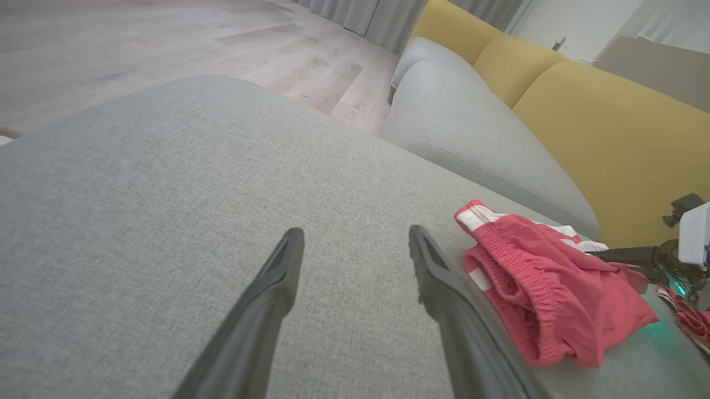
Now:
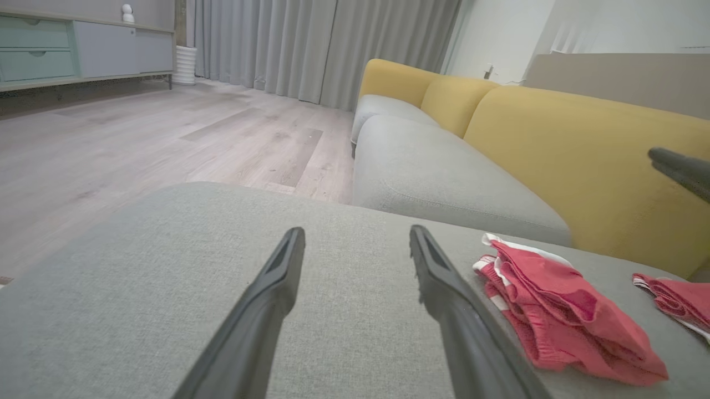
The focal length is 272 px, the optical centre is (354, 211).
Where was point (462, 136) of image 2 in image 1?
[512, 106]
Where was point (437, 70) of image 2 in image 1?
[502, 27]
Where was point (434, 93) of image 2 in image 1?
[492, 52]
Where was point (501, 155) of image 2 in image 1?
[548, 136]
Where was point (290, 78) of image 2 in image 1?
[339, 0]
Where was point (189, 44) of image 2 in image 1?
out of view
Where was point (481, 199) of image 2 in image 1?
[521, 174]
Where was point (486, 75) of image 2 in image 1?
[555, 46]
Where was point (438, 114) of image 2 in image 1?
[490, 77]
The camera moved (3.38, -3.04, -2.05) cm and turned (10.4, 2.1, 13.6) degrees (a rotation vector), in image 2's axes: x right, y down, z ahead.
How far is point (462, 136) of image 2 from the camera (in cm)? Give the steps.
In image 1: (512, 106)
Lens distortion: small
With the camera's turn undone = (512, 106) rotated by (-10.4, -2.1, -13.6) degrees = (469, 131)
Parallax in x = 469 - 462 = 7 px, too small to triangulate
Depth by eye ≈ 169.6 cm
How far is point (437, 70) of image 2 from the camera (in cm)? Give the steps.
In image 1: (502, 27)
Lens distortion: small
With the camera's turn undone = (502, 27) rotated by (-10.4, -2.1, -13.6) degrees = (439, 70)
Parallax in x = 439 - 437 = 2 px, too small to triangulate
Depth by eye ≈ 349.1 cm
